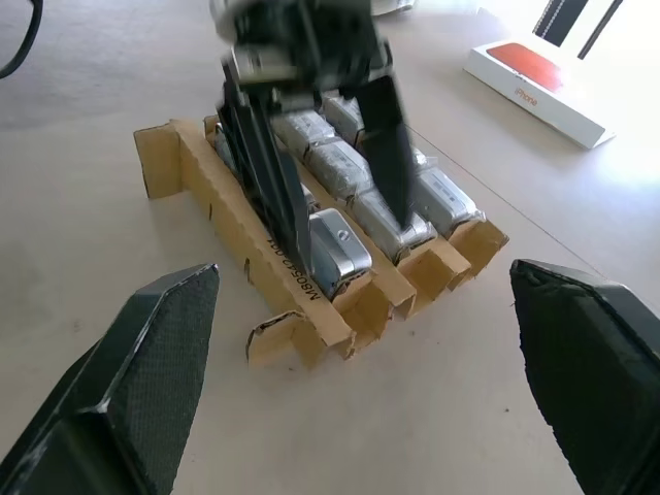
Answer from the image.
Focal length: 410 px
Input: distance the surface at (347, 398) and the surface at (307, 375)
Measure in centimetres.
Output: Estimated: 2.4 cm.
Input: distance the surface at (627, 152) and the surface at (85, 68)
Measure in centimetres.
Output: Estimated: 55.8 cm.
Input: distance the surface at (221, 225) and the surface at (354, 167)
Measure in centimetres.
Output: Estimated: 8.9 cm.
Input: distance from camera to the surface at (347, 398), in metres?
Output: Roughly 0.214 m from the viewpoint.
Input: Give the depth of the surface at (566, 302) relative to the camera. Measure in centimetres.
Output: It's 7.5 cm away.
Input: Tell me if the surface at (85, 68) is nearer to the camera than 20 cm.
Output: No
